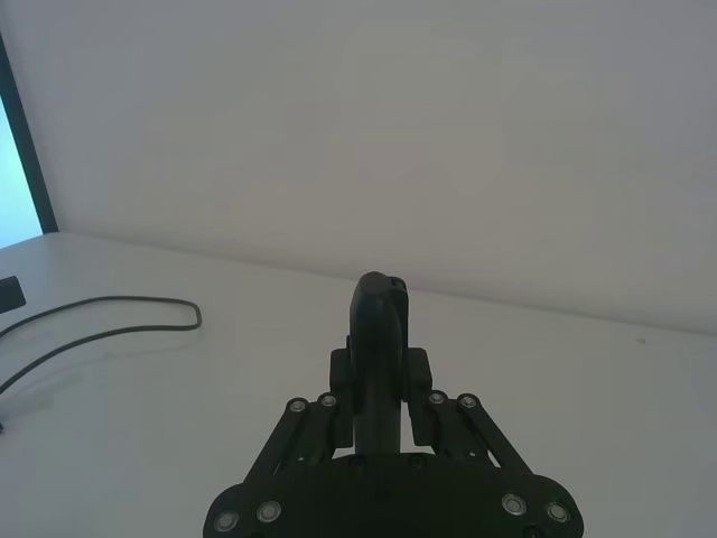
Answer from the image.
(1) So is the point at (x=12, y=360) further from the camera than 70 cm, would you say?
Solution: nope
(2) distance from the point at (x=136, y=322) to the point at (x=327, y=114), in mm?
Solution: roughly 320 mm
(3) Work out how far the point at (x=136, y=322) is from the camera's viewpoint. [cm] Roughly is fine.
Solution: roughly 47 cm
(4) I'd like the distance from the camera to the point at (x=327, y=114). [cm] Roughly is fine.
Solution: roughly 53 cm
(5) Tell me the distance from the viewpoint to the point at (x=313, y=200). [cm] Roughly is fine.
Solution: roughly 58 cm
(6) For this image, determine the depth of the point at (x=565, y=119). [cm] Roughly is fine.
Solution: roughly 46 cm
